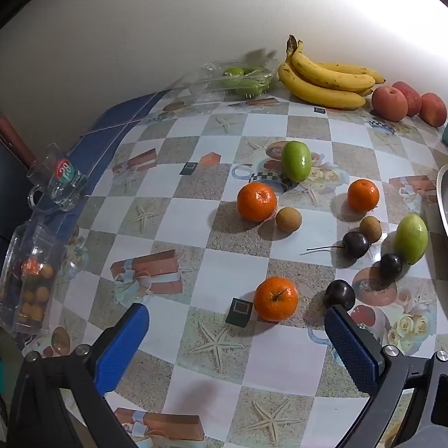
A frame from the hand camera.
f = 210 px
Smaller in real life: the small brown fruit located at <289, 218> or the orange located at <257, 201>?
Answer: the small brown fruit
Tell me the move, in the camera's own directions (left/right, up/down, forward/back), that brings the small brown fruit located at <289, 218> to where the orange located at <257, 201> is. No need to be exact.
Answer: left 3 cm, then up 2 cm, then forward 0 cm
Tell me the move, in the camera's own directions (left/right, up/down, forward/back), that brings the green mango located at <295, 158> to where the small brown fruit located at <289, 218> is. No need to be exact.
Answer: left 2 cm, then down 7 cm, then back 2 cm
